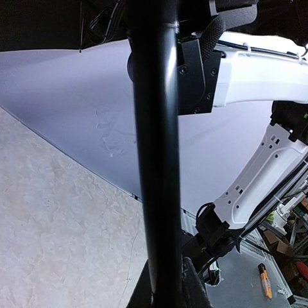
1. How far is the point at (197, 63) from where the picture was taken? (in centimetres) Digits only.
16.7
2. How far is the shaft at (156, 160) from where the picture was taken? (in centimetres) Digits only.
4.5
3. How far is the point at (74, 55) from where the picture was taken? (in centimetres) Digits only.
49.4
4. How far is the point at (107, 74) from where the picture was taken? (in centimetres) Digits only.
51.7
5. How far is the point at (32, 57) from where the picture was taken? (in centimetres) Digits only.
48.8
